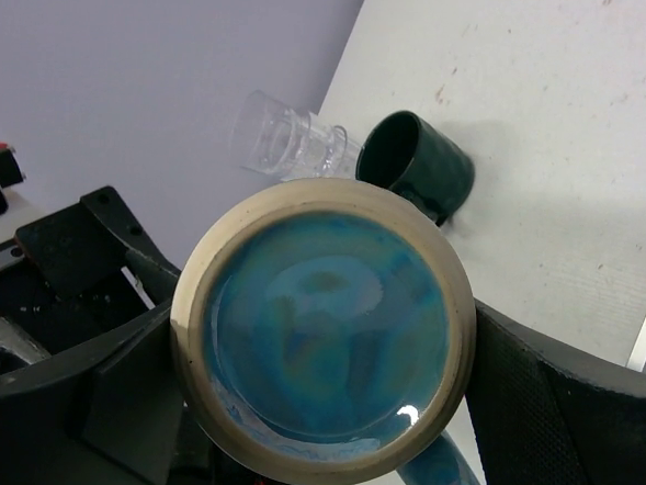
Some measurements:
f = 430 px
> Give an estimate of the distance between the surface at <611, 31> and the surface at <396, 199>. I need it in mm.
369 mm
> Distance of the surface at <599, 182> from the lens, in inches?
12.7 in
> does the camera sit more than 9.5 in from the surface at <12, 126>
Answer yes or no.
yes
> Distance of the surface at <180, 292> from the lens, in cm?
10.8 cm
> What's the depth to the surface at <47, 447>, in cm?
6.7 cm
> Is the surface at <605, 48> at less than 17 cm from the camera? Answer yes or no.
no
